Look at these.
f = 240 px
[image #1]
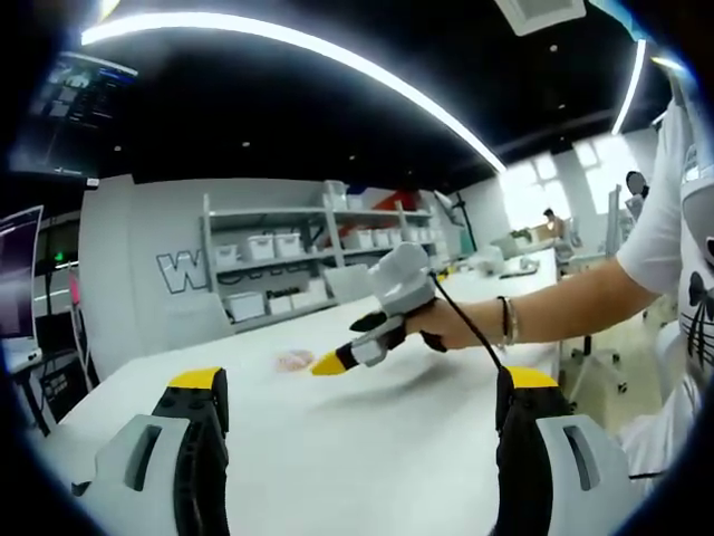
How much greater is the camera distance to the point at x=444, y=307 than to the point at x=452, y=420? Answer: by 9.7 cm
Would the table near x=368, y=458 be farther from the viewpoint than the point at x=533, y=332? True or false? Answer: false
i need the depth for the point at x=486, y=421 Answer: I'd say 14.4 cm.
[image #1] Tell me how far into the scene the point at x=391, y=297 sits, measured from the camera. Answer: Looks like 26.2 cm.
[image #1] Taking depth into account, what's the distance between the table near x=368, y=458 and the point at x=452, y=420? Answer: My estimate is 7.8 cm.
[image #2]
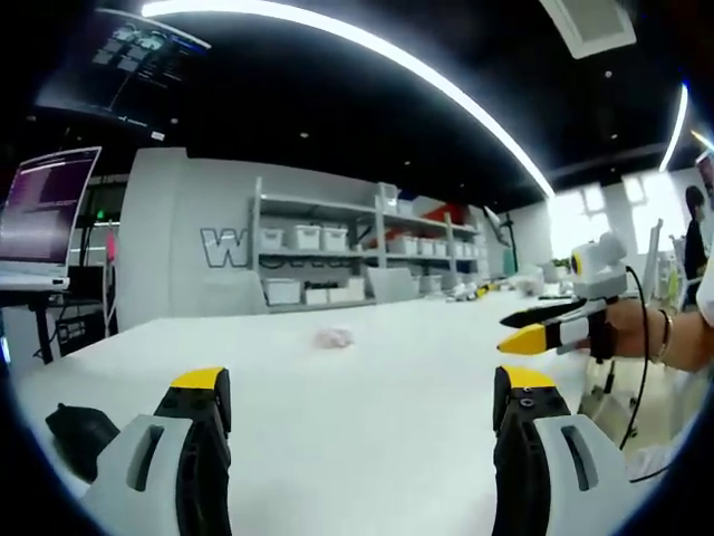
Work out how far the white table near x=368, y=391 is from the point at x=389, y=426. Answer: About 7.1 cm, straight-line.
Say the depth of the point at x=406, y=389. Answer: It's roughly 22.6 cm from the lens.
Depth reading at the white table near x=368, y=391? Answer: Looks like 22.5 cm.
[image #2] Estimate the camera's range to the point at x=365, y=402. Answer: Looks like 20.0 cm.
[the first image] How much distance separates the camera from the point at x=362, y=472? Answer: 12.3 cm or so.
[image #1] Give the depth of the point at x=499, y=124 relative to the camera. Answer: I'd say 320.6 cm.
